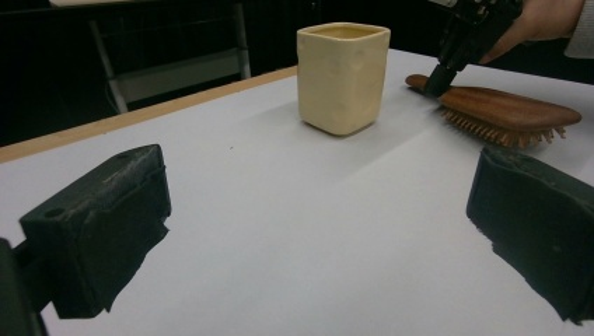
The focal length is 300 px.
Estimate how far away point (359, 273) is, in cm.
20.1
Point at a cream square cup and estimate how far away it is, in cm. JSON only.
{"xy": [341, 46], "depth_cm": 29.3}
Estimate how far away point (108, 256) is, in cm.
6.5
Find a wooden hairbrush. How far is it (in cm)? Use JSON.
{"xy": [512, 119], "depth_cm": 30.5}
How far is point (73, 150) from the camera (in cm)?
34.2
